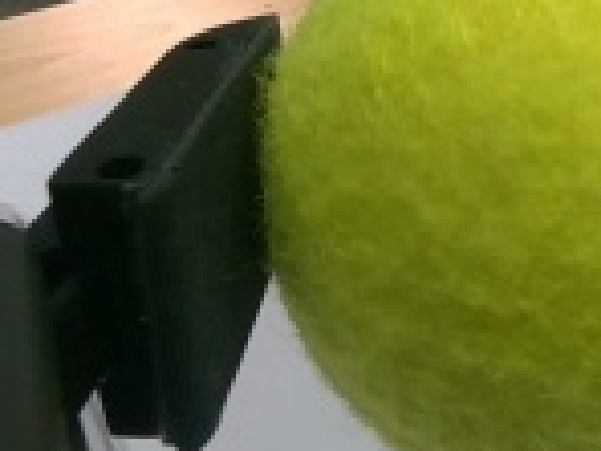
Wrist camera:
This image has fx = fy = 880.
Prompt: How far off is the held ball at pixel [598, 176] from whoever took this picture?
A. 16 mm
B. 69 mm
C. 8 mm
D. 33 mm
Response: B.

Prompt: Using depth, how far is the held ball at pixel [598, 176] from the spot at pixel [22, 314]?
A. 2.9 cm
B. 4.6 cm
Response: B.

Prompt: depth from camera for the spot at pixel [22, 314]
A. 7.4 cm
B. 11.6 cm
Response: A.

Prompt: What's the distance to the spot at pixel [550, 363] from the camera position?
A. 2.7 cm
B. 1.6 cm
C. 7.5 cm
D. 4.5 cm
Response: C.

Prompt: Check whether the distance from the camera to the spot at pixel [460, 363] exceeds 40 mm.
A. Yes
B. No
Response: A.

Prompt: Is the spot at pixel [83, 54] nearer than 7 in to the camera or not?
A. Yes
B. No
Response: B.

